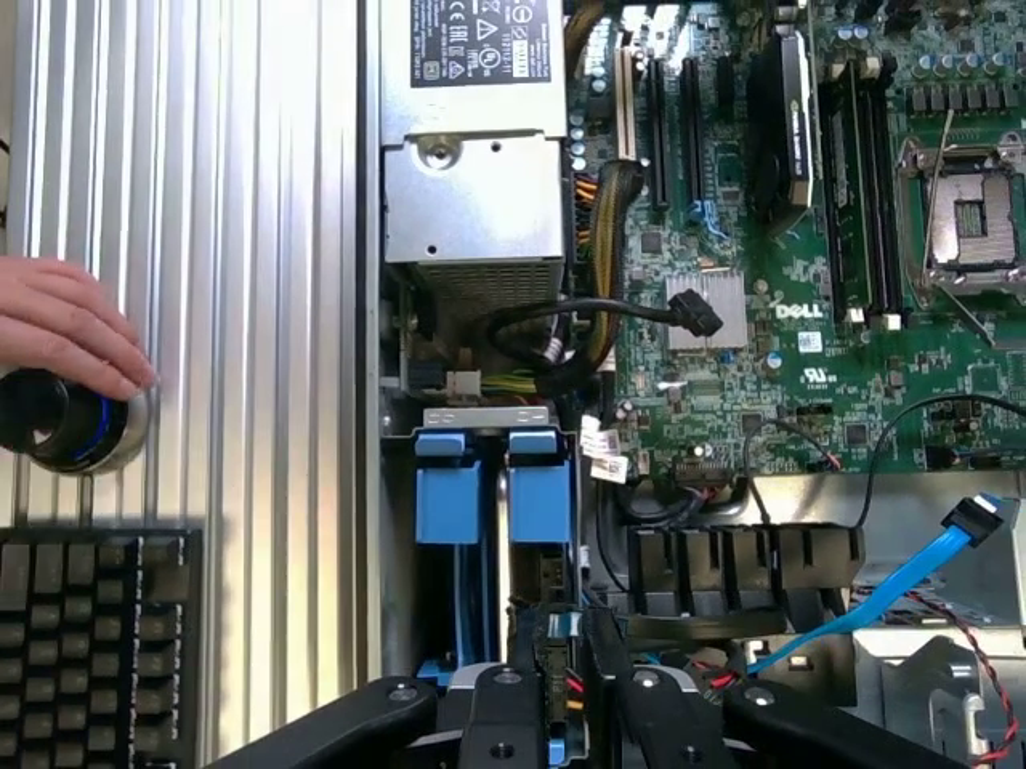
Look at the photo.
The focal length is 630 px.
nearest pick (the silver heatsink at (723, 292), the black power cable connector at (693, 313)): The black power cable connector.
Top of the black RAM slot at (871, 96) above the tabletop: 3.2 centimeters.
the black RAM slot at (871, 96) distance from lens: 35.5 centimeters.
